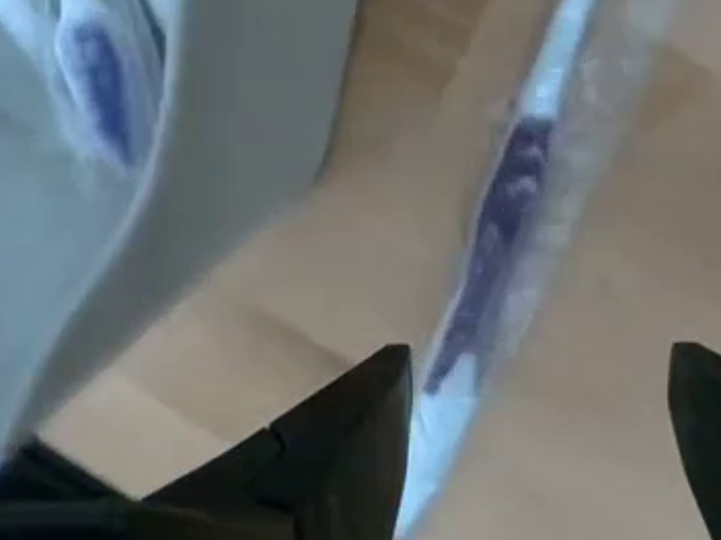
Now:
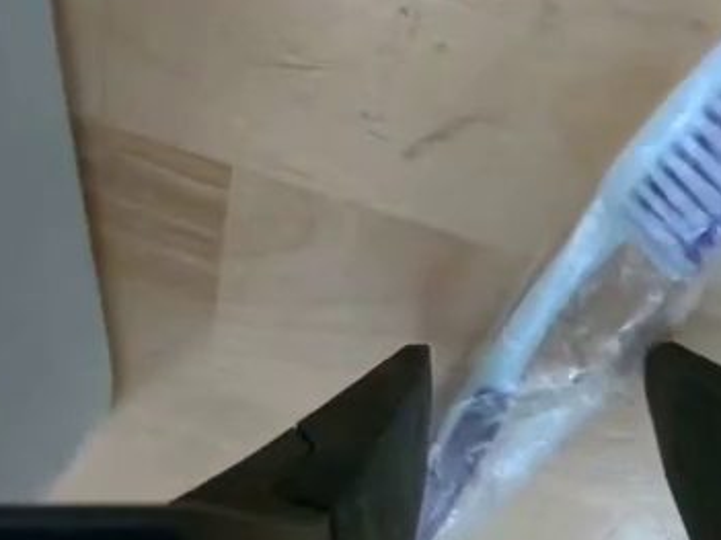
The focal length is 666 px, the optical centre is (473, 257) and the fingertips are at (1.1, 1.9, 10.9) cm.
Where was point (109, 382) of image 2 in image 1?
[320, 159]
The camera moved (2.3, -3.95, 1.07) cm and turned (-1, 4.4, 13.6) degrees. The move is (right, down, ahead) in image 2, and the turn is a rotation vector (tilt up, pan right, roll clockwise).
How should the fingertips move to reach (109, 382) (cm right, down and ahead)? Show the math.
Match in image 1: (320, 159)
Lens distortion: small
Without the rotation = (320, 159) rotated by (1, -4.4, -13.6) degrees = (244, 191)
Parallax in y = 191 - 382 = -191 px
Pixels from centre = 191 - 257 = -66 px
Depth = (focal length × move down - pixels from centre × move ahead) / parallax = (666 × (-3.95) - (-66) × 1.07) / (-191) = (-2630.7 - (-70.62)) / (-191) = -2560.08 / (-191) = 13.4 cm
Right of the camera = (x - centre x) × depth / focal length = (109 - 473) × 13.4 / 666 = -7.3 cm
Down from the camera = (y - centre y) × depth / focal length = (382 - 257) × 13.4 / 666 = 2.5 cm
Offset = (right, down, depth) - fingertips = (-7.3, 2.5, 13.4) - (1.1, 1.9, 10.9) = (-8.4, 0.6, 2.5) cm
Between the fingers? no
